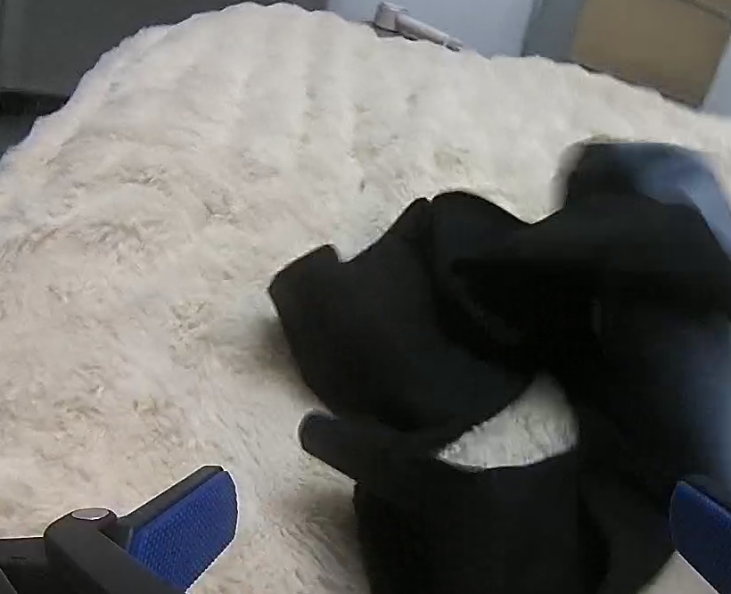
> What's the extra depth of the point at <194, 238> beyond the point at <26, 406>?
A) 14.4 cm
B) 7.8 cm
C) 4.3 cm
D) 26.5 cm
A
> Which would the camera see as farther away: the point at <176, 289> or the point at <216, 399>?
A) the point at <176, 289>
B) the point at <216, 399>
A
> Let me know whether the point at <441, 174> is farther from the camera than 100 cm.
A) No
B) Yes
A
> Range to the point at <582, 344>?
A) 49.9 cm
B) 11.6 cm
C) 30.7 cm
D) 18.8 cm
C
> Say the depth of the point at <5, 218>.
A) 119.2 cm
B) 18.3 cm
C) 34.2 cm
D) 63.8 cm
C
